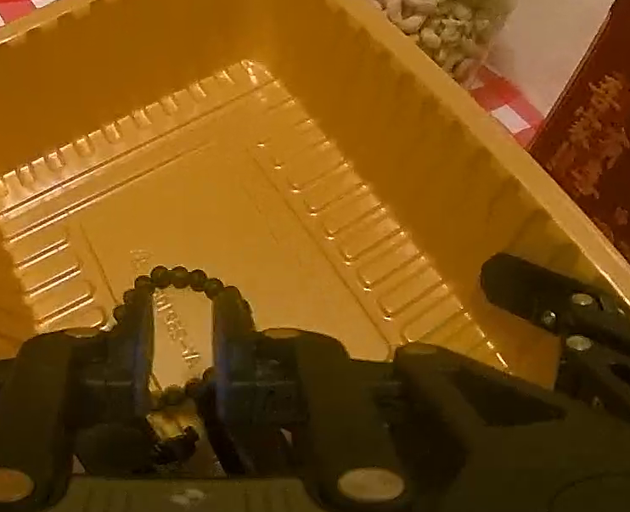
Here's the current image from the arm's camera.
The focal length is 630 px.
(1) i need the depth for the point at (403, 320)
(in millimetres)
Solution: 261 mm
(2) I want to know how far the gold plastic tray located at (51, 54) is from the point at (381, 71). (in millimetres)
Solution: 147 mm
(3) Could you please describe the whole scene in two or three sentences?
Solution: A black robotic gripper reaches over a gold plastic tray with ridged patterns on its base, and a dark beaded bracelet lies in the tray near the gripper's fingers. Behind the tray are a clear container of pale, curved pieces that look like cashews and a dark red item with gold-colored characters. A red and white checkered surface is visible underneath.
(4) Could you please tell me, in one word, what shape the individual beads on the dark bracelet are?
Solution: Round
(5) The point at (326, 35) to the point at (59, 423), how far? (in millimetres)
Solution: 242 mm
